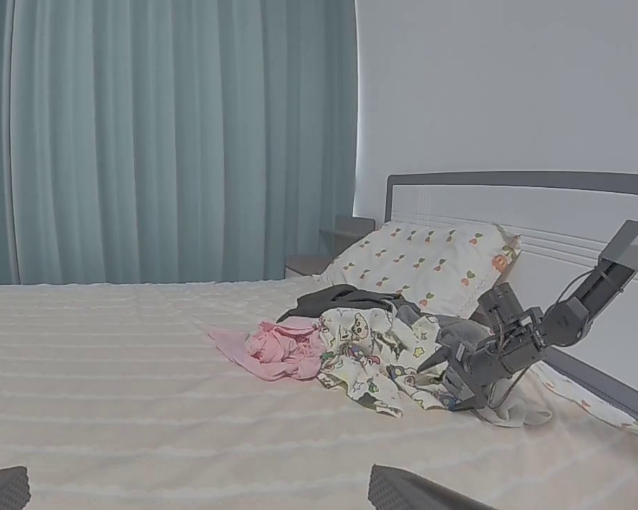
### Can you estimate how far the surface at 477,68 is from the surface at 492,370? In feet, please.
3.4

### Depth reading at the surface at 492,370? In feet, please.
1.9

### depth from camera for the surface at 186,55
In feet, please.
4.9

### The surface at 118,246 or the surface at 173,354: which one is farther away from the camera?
surface at 118,246

